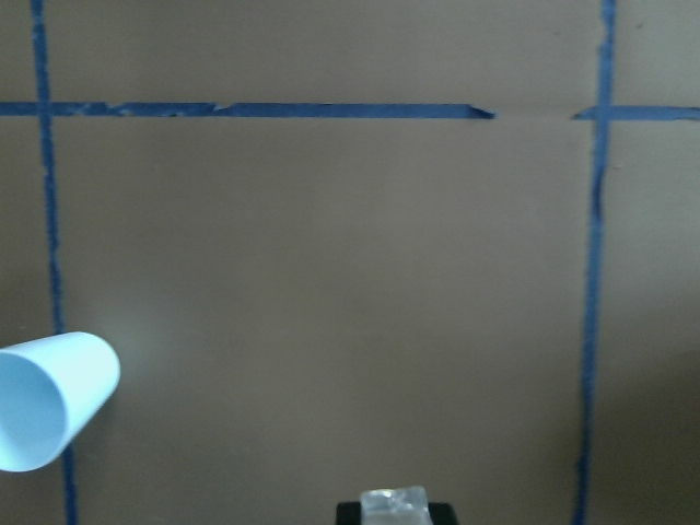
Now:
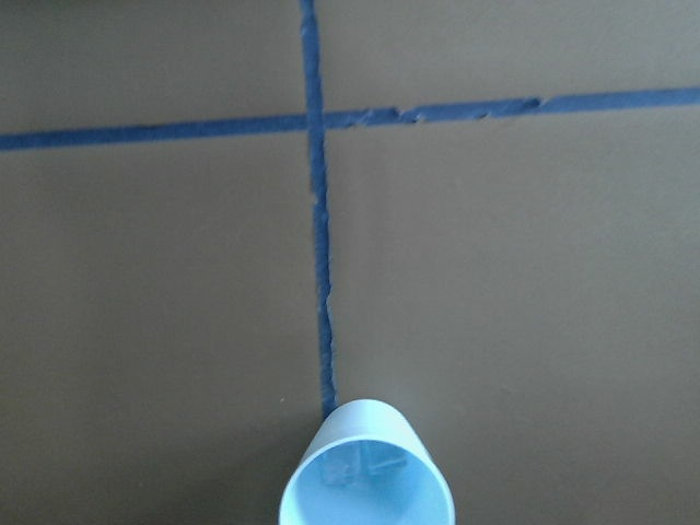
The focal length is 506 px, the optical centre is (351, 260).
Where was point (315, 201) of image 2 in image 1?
[44, 173]
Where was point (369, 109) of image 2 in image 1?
[86, 103]
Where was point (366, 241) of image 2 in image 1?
[84, 208]
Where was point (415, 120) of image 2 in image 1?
[121, 114]
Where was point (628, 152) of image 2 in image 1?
[290, 153]
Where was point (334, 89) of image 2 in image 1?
[58, 84]
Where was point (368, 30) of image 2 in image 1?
[85, 37]
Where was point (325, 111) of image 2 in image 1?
[51, 101]
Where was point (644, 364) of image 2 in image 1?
[298, 321]
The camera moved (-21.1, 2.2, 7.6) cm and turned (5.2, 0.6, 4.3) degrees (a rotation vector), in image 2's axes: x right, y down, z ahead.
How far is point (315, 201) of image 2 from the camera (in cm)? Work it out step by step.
Same point in image 1: (44, 173)
Lens distortion: small
Corrected for the turn = (44, 173) rotated by (-5.2, -0.6, -4.3) degrees = (36, 243)
Parallax in x = 36 - 315 = -279 px
Pixels from centre = 36 - 351 = -315 px
Depth = (focal length * move right - pixels from centre * move ahead) / parallax = (506 * (-21.1) - (-315) * 7.6) / (-279) = (-10676.6 - (-2394)) / (-279) = -8282.6 / (-279) = 29.7 cm
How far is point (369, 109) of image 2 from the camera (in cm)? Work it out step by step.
Same point in image 1: (86, 103)
Lens distortion: small
Corrected for the turn = (86, 103) rotated by (-5.2, -0.6, -4.3) degrees = (76, 171)
Parallax in x = 76 - 369 = -293 px
Pixels from centre = 76 - 351 = -275 px
Depth = (focal length * move right - pixels from centre * move ahead) / parallax = (506 * (-21.1) - (-275) * 7.6) / (-293) = (-10676.6 - (-2090)) / (-293) = -8586.6 / (-293) = 29.3 cm
